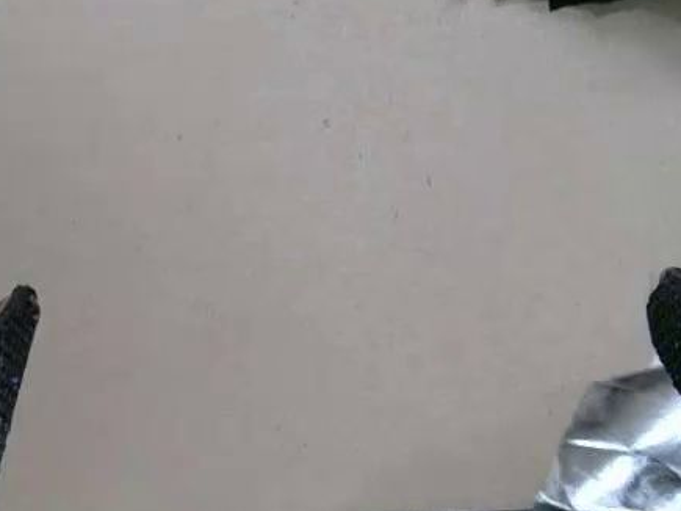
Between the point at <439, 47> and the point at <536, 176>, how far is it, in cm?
10.9 centimeters.
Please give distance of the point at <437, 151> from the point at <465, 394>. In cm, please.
16.4 centimeters.
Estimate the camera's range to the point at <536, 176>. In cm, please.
59.8 centimeters.
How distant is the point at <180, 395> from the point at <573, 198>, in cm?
33.8 centimeters.
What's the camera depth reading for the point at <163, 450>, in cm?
65.2 centimeters.
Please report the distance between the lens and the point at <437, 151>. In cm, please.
58.7 centimeters.
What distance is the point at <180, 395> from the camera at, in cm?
63.8 centimeters.
